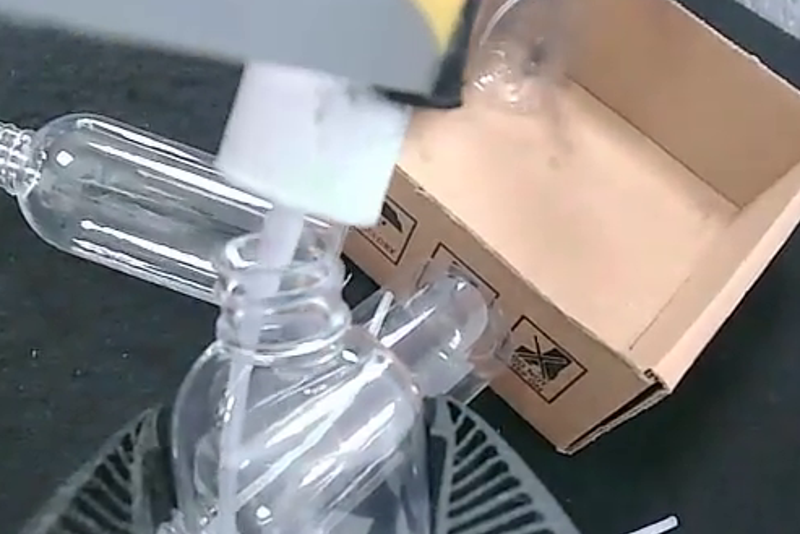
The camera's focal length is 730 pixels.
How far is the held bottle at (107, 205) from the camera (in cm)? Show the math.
Actual size ~ 4.1 cm
Opposite edges: (89, 260), (135, 127)
Apparent size = sqrt((135 - 89)**2 + (260 - 127)**2) = 141 px
Distance = focal length * actual size / apparent size = 730 * 4.1 / 141 = 21.2 cm
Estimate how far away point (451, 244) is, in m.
0.21
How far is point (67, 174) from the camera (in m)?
0.20
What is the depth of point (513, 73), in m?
0.31
